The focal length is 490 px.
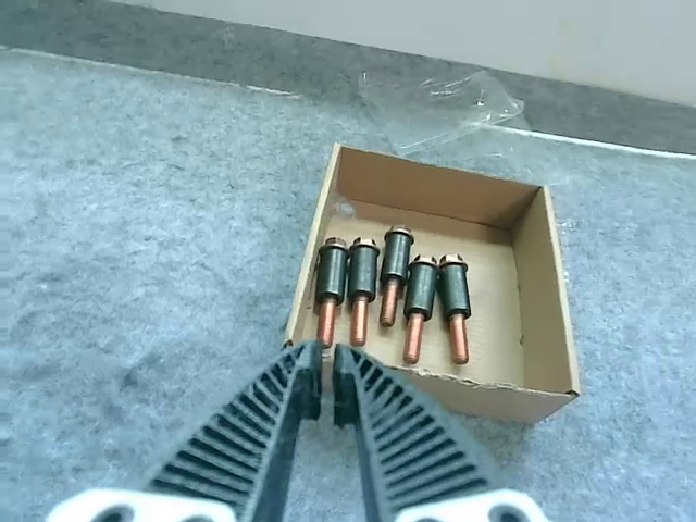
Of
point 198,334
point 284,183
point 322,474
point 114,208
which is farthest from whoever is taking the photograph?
point 284,183

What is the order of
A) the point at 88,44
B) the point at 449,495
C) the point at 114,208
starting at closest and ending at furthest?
the point at 449,495 < the point at 114,208 < the point at 88,44

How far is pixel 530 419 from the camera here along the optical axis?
0.28 metres

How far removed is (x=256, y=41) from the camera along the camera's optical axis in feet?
1.49

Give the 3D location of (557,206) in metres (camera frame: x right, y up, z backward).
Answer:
(0.158, 0.045, -0.394)

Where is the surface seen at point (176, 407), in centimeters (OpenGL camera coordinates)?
(-9.8, -7.7, -26.2)

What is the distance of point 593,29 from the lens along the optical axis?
470 mm

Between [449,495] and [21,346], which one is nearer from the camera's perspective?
[449,495]

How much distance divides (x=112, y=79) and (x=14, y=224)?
0.15 m

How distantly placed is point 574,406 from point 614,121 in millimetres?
305

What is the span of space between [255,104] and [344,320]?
0.690 ft

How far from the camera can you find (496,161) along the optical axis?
412mm

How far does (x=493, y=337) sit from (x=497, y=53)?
0.32 meters

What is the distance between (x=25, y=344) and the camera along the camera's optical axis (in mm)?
267

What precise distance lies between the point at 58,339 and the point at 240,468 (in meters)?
0.23

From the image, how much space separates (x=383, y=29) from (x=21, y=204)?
0.35 m

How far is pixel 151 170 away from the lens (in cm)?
35.0

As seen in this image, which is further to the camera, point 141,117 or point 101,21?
point 101,21

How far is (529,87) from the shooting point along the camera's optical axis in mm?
478

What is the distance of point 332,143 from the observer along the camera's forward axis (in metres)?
0.40

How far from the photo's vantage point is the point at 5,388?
0.831 ft

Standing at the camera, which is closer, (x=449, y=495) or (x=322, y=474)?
(x=449, y=495)

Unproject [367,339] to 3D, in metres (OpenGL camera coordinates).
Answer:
(0.004, -0.048, -0.300)
